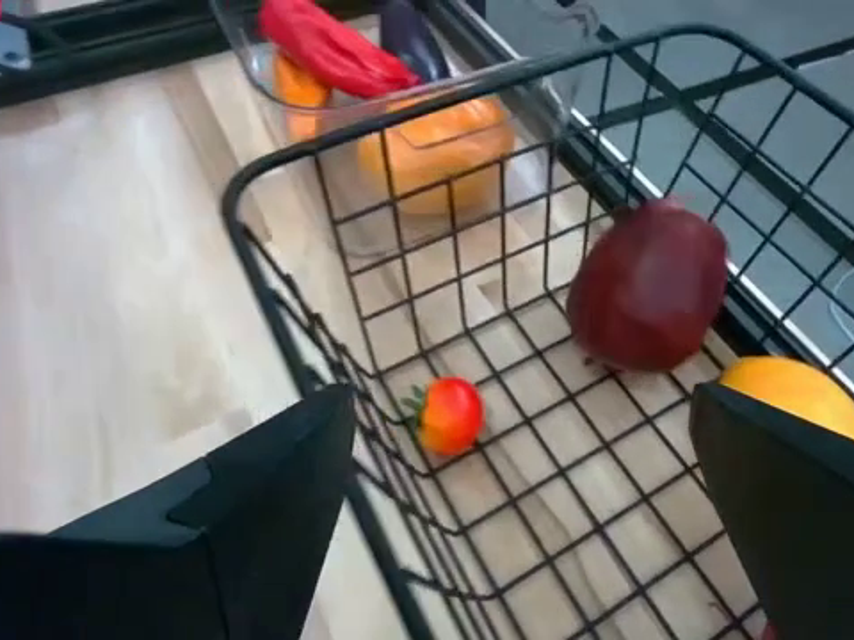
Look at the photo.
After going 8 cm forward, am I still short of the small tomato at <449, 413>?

yes

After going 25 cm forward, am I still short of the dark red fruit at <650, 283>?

no

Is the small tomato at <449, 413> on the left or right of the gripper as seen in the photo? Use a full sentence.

The lateral correction needed for the small tomato at <449, 413> is to the left.

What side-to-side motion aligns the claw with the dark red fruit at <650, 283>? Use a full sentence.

I need to move sideways to line up with the dark red fruit at <650, 283>, and the move is 6.2 cm right.

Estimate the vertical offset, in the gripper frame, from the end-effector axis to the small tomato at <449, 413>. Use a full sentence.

The TCP, moving up or down in the tool frame to center on the small tomato at <449, 413>, needs to go 6.8 cm down.

